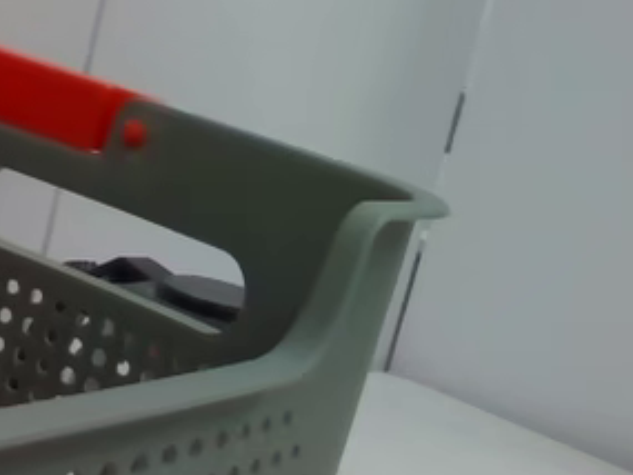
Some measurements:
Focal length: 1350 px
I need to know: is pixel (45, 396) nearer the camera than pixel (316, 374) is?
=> No.
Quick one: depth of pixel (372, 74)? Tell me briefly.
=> Estimated at 83 centimetres.
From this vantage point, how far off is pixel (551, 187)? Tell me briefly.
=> Estimated at 92 centimetres.
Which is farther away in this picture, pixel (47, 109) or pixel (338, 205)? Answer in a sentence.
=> My answer is pixel (47, 109).
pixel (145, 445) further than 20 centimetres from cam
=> Yes.
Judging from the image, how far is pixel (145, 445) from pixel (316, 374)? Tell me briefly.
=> Somewhere around 7 centimetres.
